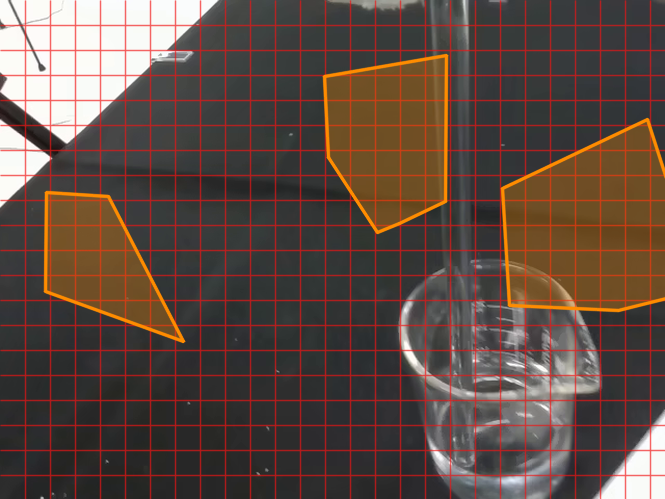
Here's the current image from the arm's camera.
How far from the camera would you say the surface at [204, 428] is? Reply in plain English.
Its depth is about 0.351 m.
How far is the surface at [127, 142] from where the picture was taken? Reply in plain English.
I'd say 0.586 m.
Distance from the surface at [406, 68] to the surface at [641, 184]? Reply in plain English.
About 0.245 m, straight-line.
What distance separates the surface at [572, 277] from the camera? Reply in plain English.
Somewhere near 0.375 m.
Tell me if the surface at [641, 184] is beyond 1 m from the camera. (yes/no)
no
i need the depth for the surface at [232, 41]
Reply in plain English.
Around 0.696 m.
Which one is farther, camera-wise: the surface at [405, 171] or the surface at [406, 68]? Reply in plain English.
The surface at [406, 68], it's more distant.
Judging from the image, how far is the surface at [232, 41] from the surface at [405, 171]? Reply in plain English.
I'd say 0.322 m.
